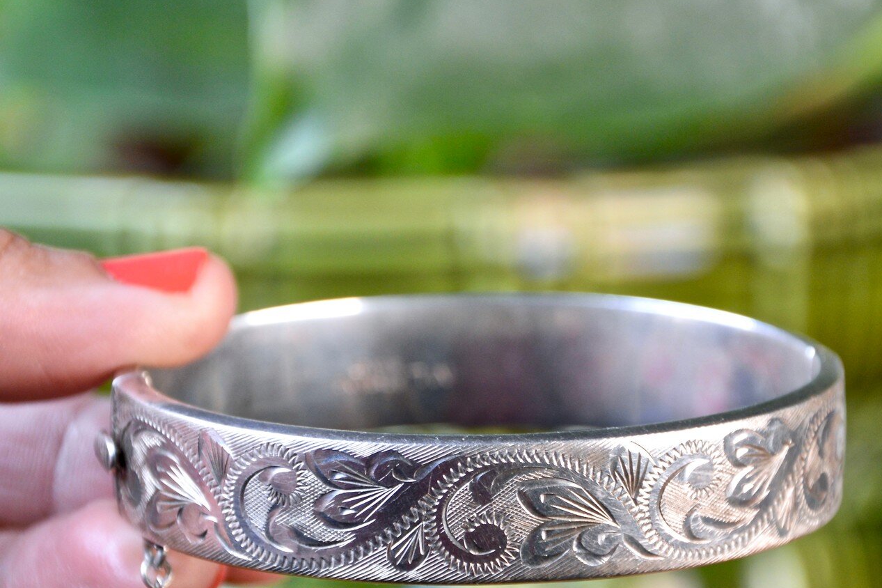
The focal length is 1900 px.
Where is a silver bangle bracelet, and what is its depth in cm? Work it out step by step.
Location: (473, 499)
Edges: (117, 485), (844, 409)
Apparent size = sqrt((844 - 117)**2 + (485 - 409)**2) = 731 px
Physical size ~ 6.2 cm
Depth = focal length * physical size / apparent size = 1900 * 6.2 / 731 = 16.1 cm
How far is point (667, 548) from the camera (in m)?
0.157
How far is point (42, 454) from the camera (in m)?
0.207
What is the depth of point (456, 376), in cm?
20.9
